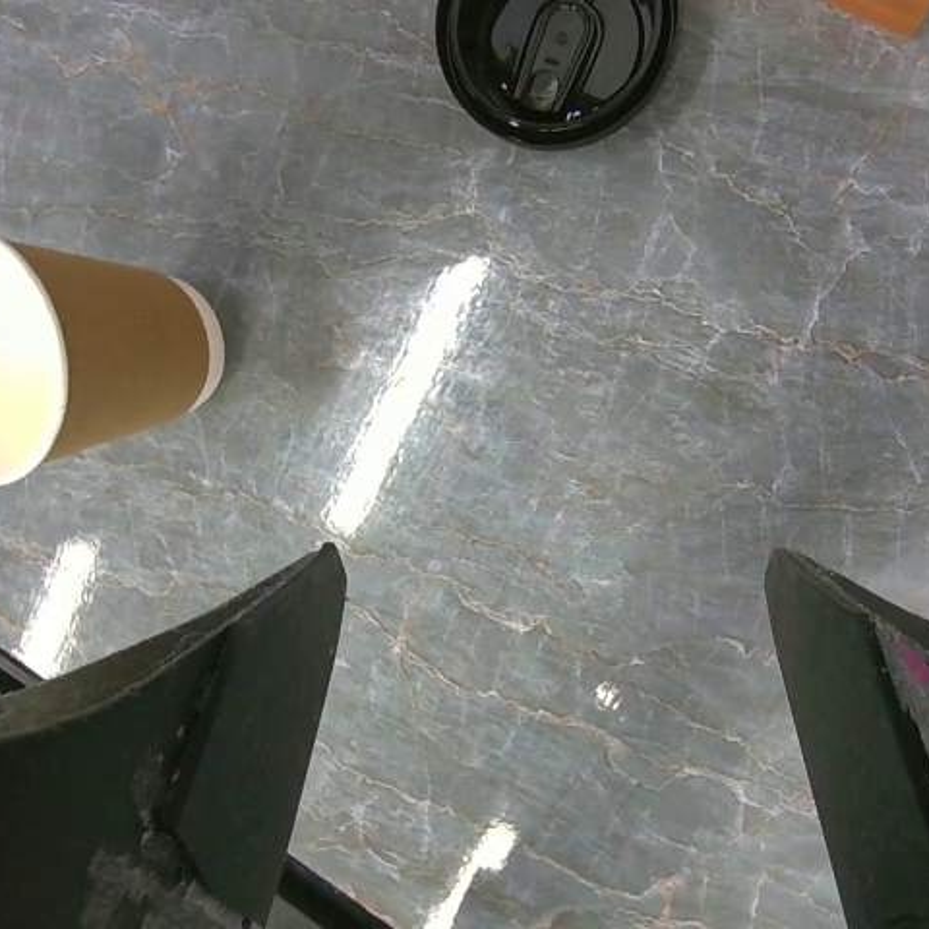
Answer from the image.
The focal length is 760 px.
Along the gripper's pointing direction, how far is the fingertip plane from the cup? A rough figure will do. 4 inches
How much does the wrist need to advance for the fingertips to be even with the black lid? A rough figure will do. 9 inches
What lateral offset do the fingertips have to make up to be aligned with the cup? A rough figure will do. 6 inches to the left
